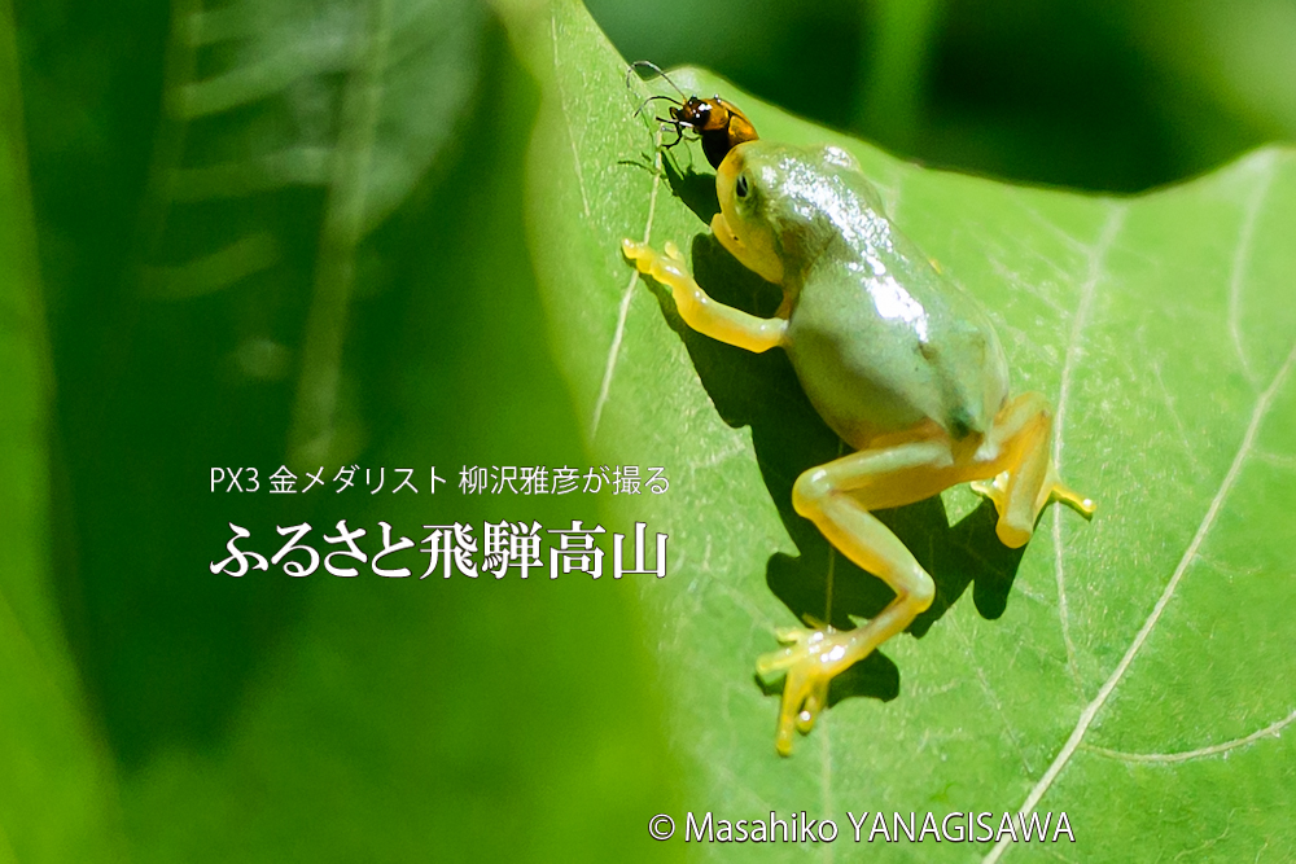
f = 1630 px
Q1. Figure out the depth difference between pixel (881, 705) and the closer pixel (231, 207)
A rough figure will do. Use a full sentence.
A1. Behind pixel (231, 207), at a greater camera distance, sits pixel (881, 705), by 0.03 meters.

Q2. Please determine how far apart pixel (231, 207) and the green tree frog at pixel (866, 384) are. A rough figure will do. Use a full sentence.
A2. A straight line from pixel (231, 207) to the green tree frog at pixel (866, 384) would be 0.04 meters long.

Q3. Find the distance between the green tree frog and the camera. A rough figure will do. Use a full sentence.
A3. The depth of the green tree frog is 0.09 meters.

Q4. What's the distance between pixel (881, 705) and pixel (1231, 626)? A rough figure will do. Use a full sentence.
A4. The real-world distance between pixel (881, 705) and pixel (1231, 626) is approximately 0.02 meters.

